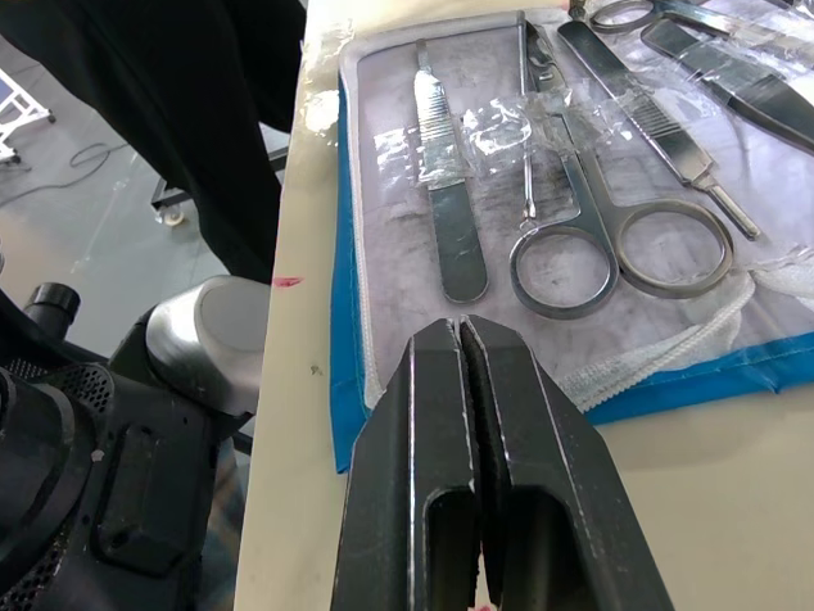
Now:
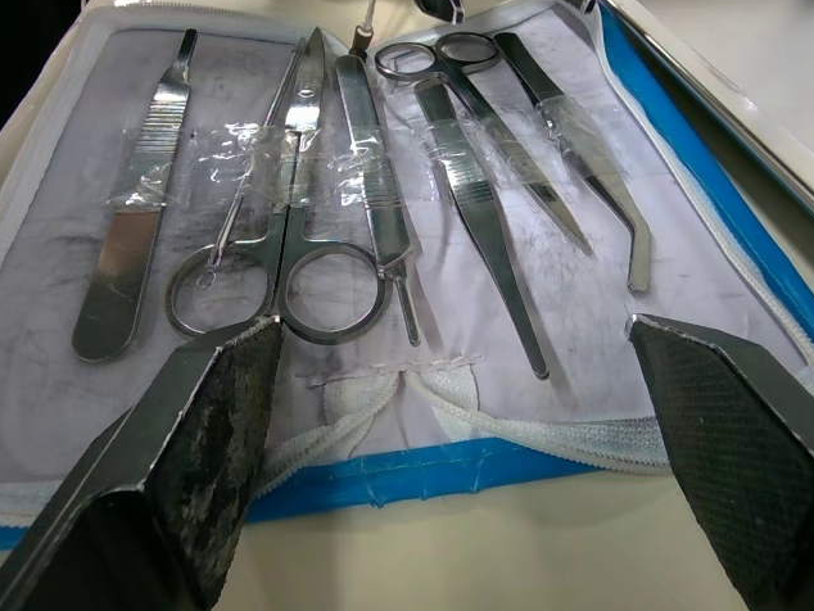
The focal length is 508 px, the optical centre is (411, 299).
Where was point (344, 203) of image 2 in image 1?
[625, 139]
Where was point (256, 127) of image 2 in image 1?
[515, 97]
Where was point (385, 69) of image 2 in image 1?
[604, 26]
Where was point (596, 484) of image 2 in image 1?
out of view
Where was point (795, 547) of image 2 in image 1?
on the gripper
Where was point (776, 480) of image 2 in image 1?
on the gripper
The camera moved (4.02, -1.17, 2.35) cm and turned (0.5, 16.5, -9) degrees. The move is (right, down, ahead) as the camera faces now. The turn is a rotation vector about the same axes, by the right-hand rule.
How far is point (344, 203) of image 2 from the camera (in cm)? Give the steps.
Same point in image 1: (625, 139)
Lens distortion: small
Without the rotation = (625, 139) rotated by (-0.5, -16.5, 9) degrees = (487, 178)
Shift in x = 487 - 344 = 143 px
Pixels from centre = 487 - 411 = 76 px
Depth = (focal length * move right - pixels from centre * move ahead) / shift = (508 * 4.02 - 76 * 2.35) / 143 = (2042.16 - 178.6) / 143 = 1863.56 / 143 = 13.0 cm
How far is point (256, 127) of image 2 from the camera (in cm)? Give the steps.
Same point in image 1: (515, 97)
Lens distortion: small
Without the rotation = (515, 97) rotated by (-0.5, -16.5, 9) degrees = (397, 114)
Shift in x = 397 - 256 = 141 px
Pixels from centre = 397 - 411 = -14 px
Depth = (focal length * move right - pixels from centre * move ahead) / shift = (508 * 4.02 - (-14) * 2.35) / 141 = (2042.16 - (-32.9)) / 141 = 2075.06 / 141 = 14.7 cm
